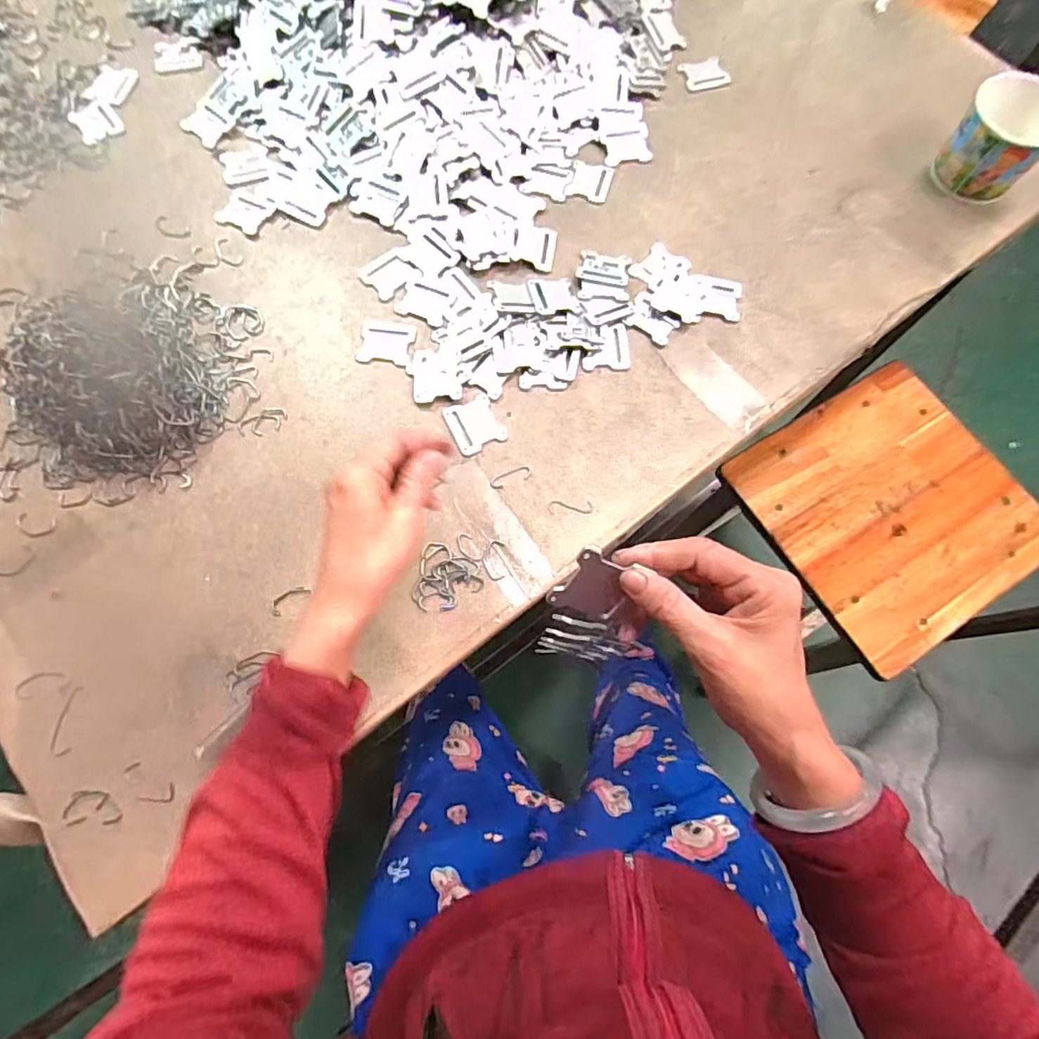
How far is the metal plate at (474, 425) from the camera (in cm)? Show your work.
Endpoints: (451, 405), (476, 455)
True size ≈ 5.0 cm
Size in pixels = √((476 - 451)² + (455 - 405)²) = 56 px
Focal length ≈ 560 px
Depth = focal length × true size / size in pixels = 560 × 5.0 / 56 = 50.0 cm
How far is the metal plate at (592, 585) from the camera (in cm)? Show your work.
Endpoints: (601, 552), (556, 611)
True size ≈ 4.0 cm
Size in pixels = √((601 - 556)² + (611 - 552)²) = 74 px
Depth = focal length × true size / size in pixels = 560 × 4.0 / 74 = 30.3 cm
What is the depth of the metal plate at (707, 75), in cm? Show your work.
Endpoints: (683, 82), (729, 74)
True size ≈ 5.4 cm
Size in pixels = √((729 - 683)² + (82 - 74)²) = 47 px
Depth = focal length × true size / size in pixels = 560 × 5.4 / 47 = 64.3 cm
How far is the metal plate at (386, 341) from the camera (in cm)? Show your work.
Endpoints: (360, 333), (415, 340)
True size ≈ 5.2 cm
Size in pixels = √((415 - 360)² + (340 - 333)²) = 55 px
Depth = focal length × true size / size in pixels = 560 × 5.2 / 55 = 52.9 cm
